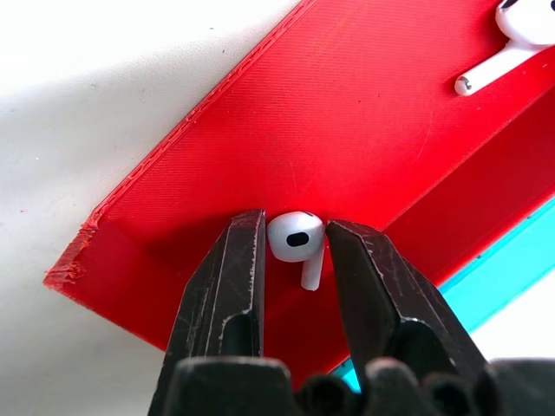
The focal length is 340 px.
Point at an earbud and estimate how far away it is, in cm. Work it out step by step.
Position in the image: (296, 233)
Endpoints: (271, 249), (323, 251)
Span in pixels = sqrt((323 - 271)**2 + (251 - 249)**2) = 52 px
Physical span ~ 1.5 cm
Distance from the camera = focal length * physical span / span in pixels = 340 * 1.5 / 52 = 9.8 cm
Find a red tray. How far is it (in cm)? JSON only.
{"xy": [340, 121], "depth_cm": 9.8}
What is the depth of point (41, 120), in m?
0.08
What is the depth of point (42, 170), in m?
0.09
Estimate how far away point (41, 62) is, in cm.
8.0
